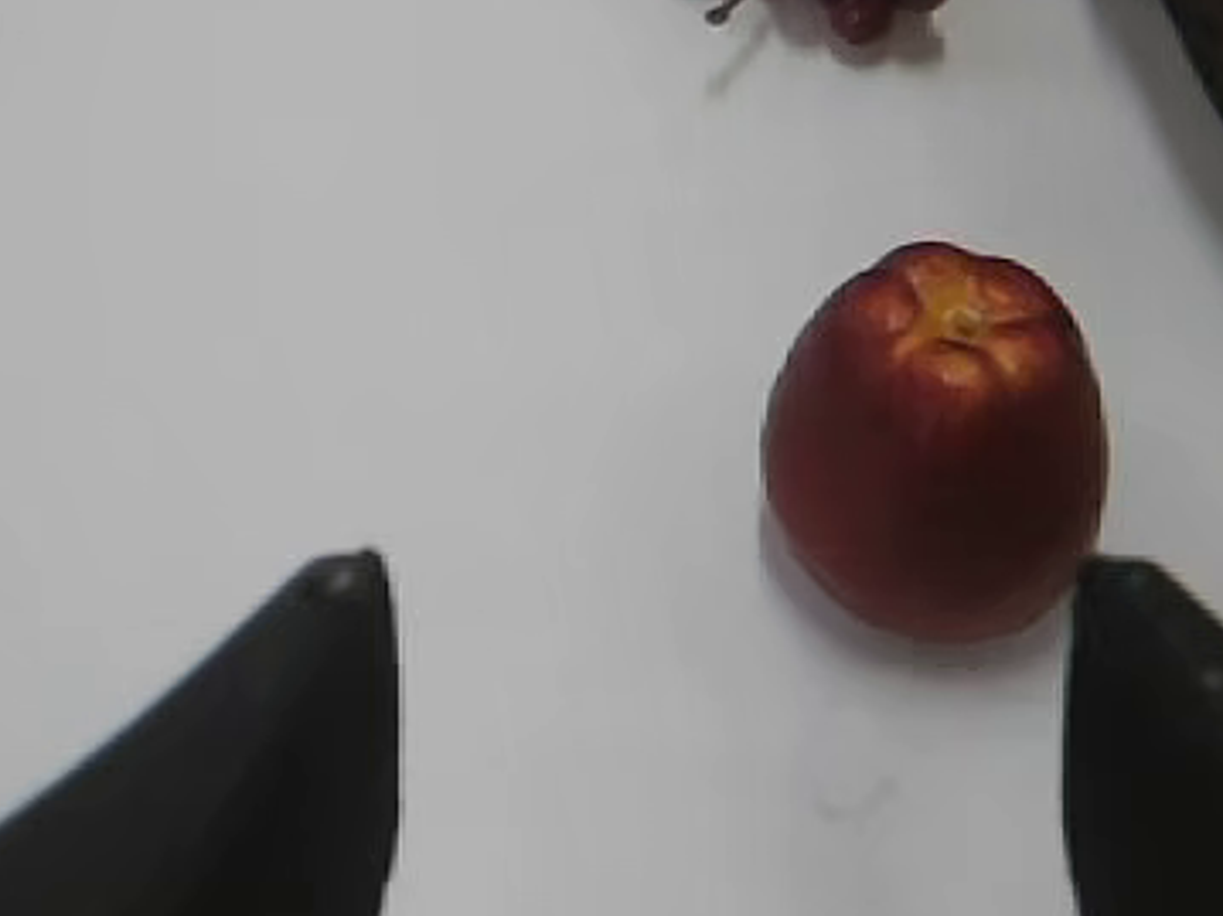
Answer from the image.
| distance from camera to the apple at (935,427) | 12.2 in |
